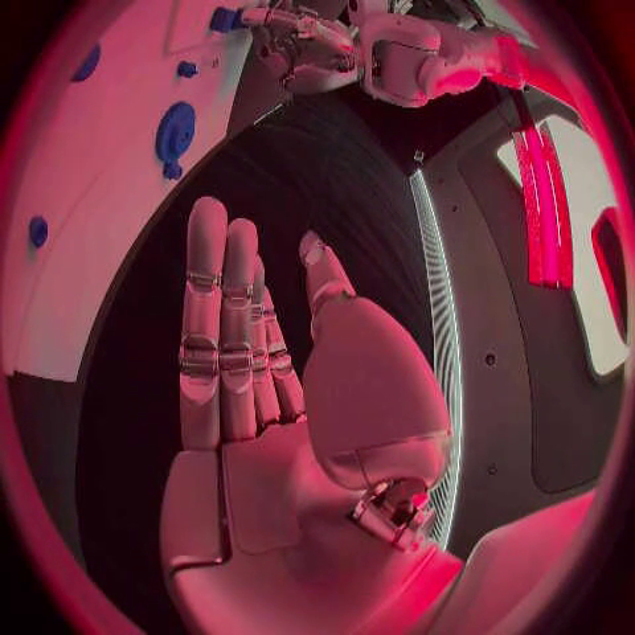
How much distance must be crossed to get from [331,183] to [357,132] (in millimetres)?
888

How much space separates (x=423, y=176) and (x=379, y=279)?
1882 millimetres

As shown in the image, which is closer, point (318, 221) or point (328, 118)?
point (318, 221)

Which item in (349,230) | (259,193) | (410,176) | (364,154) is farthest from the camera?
(410,176)

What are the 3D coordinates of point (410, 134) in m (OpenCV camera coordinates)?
(1.177, -1.732, 1.500)

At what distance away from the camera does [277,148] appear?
0.635 metres

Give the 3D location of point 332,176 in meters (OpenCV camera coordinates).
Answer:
(0.109, -0.582, 0.818)

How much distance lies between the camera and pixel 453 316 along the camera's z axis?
1171 mm

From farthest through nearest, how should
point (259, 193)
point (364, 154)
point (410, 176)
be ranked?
1. point (410, 176)
2. point (364, 154)
3. point (259, 193)

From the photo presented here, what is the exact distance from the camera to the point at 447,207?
1.368 m

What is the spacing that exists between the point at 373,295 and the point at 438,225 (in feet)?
4.497

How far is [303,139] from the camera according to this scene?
750 mm

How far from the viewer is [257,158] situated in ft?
1.885

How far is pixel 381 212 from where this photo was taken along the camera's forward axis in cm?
105.0

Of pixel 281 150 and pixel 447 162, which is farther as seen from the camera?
pixel 447 162

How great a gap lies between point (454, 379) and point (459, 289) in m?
0.591

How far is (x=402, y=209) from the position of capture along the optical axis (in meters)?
1.332

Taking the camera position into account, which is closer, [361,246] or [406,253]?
[361,246]

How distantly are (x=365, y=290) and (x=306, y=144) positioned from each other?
66.8cm

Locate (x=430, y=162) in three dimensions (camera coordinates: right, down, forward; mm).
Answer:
(1506, -1564, 1637)

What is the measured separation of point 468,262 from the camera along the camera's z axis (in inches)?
43.60

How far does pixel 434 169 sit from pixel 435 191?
30.6 centimetres

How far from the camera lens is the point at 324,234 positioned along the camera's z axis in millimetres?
696
